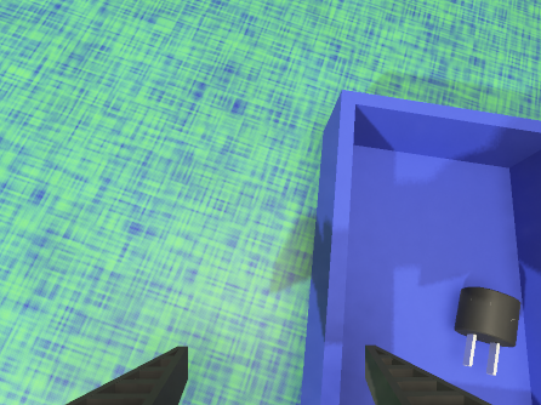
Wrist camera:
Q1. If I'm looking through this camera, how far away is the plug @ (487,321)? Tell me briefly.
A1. It's 8.1 inches away.

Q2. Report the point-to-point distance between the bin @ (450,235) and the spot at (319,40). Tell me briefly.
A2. They're about 6.2 inches apart.

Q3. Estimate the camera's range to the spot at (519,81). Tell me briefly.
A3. The spot at (519,81) sits about 11.2 inches away.

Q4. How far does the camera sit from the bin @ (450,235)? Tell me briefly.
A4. Roughly 9.6 inches.

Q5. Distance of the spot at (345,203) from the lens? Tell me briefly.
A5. Roughly 7.7 inches from the viewpoint.

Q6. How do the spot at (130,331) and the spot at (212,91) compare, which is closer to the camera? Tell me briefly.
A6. Closer: the spot at (130,331)

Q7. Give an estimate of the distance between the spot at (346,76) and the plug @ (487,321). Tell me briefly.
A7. That's roughly 6.7 inches.

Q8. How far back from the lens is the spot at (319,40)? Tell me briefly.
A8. Depth: 11.1 inches.

